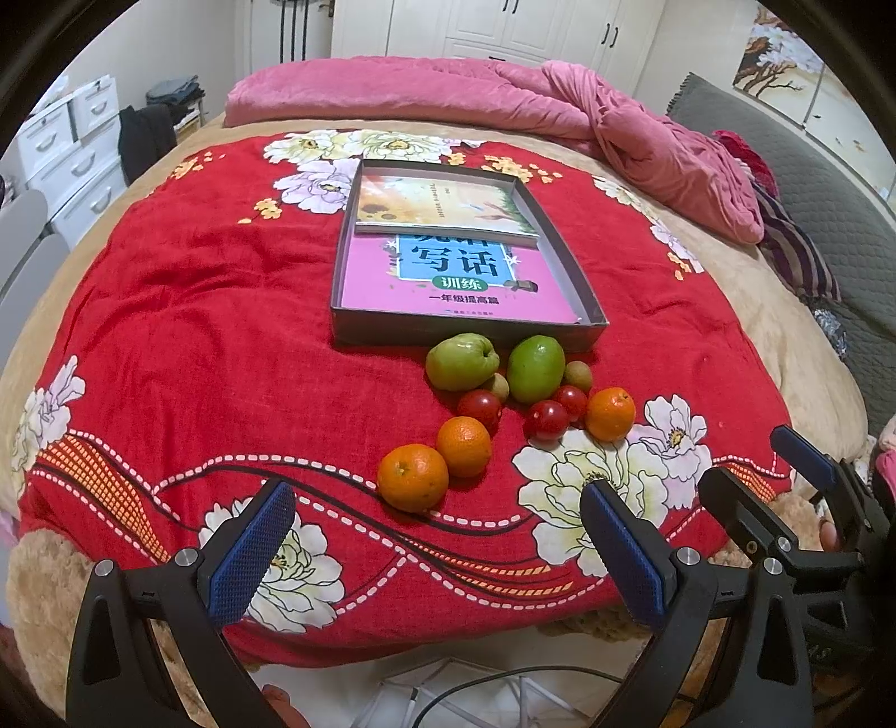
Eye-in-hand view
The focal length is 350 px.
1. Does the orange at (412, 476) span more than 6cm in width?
No.
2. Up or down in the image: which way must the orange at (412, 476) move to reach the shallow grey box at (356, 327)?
Up.
